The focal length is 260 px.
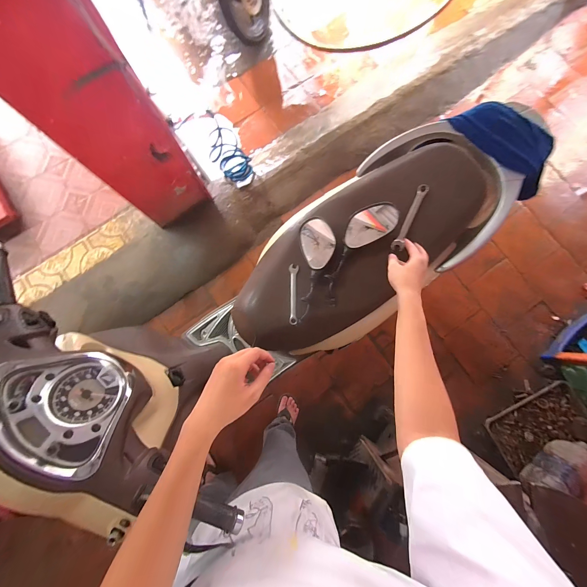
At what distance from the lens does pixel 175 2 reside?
1.794 metres

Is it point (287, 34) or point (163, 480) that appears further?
point (287, 34)

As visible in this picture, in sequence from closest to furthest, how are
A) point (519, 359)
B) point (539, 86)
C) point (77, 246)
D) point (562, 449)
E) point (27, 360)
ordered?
point (27, 360)
point (562, 449)
point (519, 359)
point (77, 246)
point (539, 86)

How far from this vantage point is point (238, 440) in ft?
4.225

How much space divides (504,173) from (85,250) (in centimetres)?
190.3

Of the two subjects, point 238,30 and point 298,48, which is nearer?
point 238,30

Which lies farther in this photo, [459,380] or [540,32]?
[540,32]

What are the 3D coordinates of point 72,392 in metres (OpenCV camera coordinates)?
(-0.349, 0.157, 0.407)

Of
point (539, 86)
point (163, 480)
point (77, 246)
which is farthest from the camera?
point (539, 86)

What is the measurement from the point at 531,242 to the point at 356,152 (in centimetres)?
113.0

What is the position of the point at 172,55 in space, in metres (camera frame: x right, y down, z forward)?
(-0.756, -1.488, 1.609)

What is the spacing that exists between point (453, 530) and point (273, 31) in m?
2.718

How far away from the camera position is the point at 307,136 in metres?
1.542

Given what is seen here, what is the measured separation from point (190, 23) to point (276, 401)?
8.696 feet

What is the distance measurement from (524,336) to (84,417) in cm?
181.8

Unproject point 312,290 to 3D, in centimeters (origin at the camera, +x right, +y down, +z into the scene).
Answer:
(4.9, -0.7, 65.5)

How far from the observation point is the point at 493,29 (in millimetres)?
1635

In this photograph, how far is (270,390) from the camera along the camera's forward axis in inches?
53.94

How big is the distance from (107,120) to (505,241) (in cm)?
205.3

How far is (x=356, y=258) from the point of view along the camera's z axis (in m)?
0.652

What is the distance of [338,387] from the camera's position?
4.516 ft

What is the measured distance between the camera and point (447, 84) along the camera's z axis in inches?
64.12

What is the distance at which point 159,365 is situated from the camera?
760 millimetres
